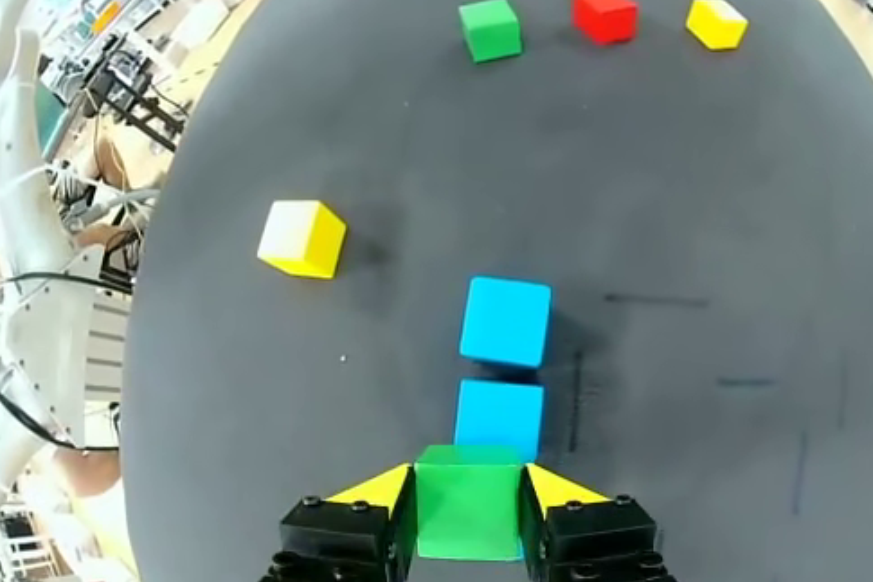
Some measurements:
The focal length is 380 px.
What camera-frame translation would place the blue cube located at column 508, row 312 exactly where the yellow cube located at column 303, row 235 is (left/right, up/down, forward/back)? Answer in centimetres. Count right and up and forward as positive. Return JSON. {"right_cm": -9.1, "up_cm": 3.7, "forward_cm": 1.8}
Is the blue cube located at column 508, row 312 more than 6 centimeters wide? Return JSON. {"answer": false}
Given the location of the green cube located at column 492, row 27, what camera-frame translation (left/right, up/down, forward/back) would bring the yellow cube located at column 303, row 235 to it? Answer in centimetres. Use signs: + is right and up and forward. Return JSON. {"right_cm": 8.8, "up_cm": 13.0, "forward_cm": 1.1}
